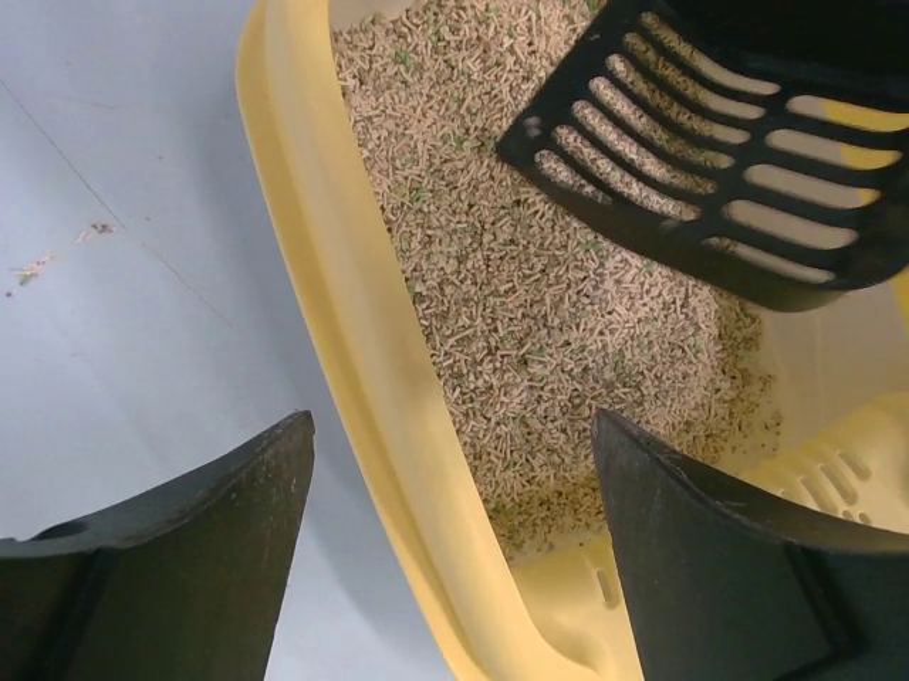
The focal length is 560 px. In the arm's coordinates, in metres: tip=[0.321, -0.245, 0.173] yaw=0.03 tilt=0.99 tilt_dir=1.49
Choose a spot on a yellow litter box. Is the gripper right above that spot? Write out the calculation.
Yellow litter box: at (547, 620)
Going straight down, the gripper lands at: (426, 411)
Error right in the image ≈ 0.051 m
Error up in the image ≈ -0.083 m
Image right, in the arm's axes = (cos(yaw), sin(yaw)) = (cos(0.03), sin(0.03)) = (1.000, 0.030)
Image up, in the arm's axes = (-sin(yaw), cos(yaw)) = (-0.030, 1.000)
Move = error right × image right + error up × image up = 0.051 × (1.000, 0.030) + (-0.083) × (-0.030, 1.000) = (0.053, -0.081) m
Target = tip + move = (0.321, -0.245) + (0.053, -0.081) = (0.374, -0.326) m
Distance to move = √(0.053² + (-0.081)²) = 0.097 m
Lined up (within 0.02 m)? 0.097 ≥ 0.02, so no
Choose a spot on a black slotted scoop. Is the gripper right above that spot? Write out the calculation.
Black slotted scoop: at (686, 105)
Going straight down, the gripper lands at: (426, 411)
Error right in the image ≈ 0.081 m
Error up in the image ≈ 0.099 m
Image right, in the arm's axes = (cos(yaw), sin(yaw)) = (cos(0.03), sin(0.03)) = (1.000, 0.030)
Image up, in the arm's axes = (-sin(yaw), cos(yaw)) = (-0.030, 1.000)
Move = error right × image right + error up × image up = 0.081 × (1.000, 0.030) + 0.099 × (-0.030, 1.000) = (0.078, 0.101) m
Target = tip + move = (0.321, -0.245) + (0.078, 0.101) = (0.399, -0.144) m
Distance to move = √(0.078² + 0.101²) = 0.128 m
Lined up (within 0.02 m)? 0.128 ≥ 0.02, so no
